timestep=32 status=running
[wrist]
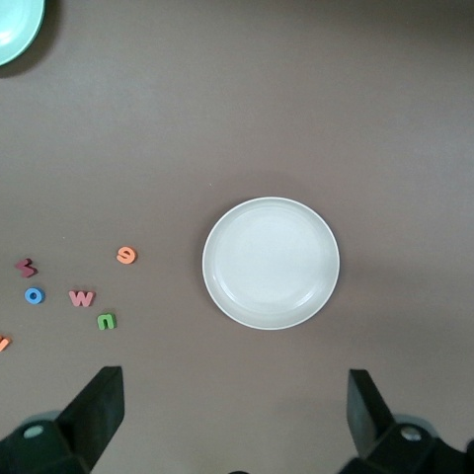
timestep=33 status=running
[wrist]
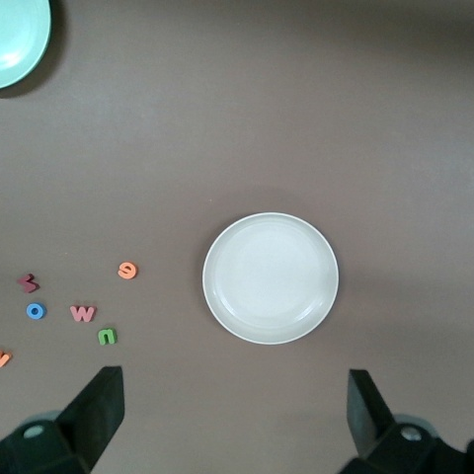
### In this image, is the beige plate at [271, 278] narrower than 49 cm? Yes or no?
Yes

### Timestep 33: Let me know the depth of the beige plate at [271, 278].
57.7 cm

